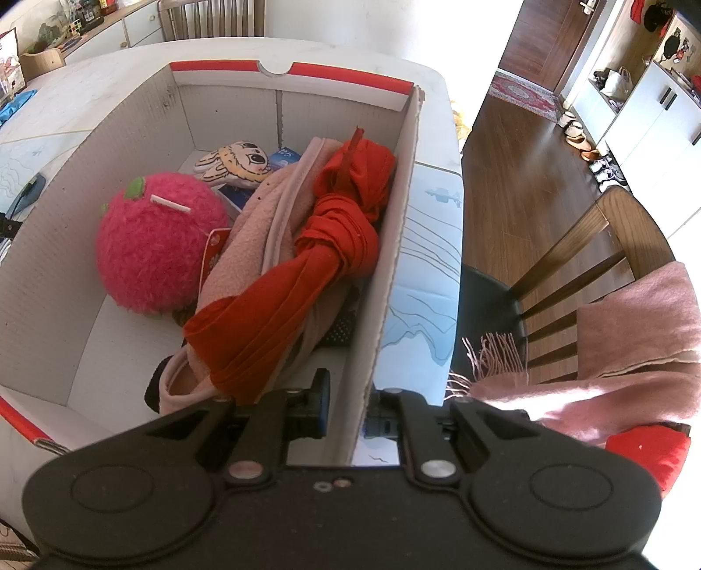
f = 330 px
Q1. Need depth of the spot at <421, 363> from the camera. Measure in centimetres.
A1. approximately 22.0 centimetres

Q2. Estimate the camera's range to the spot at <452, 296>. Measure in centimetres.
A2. approximately 24.6 centimetres

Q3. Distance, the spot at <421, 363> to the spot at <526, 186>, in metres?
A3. approximately 1.640 metres

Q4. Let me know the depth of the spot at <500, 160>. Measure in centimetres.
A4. approximately 150.0 centimetres

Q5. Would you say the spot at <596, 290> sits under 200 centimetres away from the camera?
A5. yes

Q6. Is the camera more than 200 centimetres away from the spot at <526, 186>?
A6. no

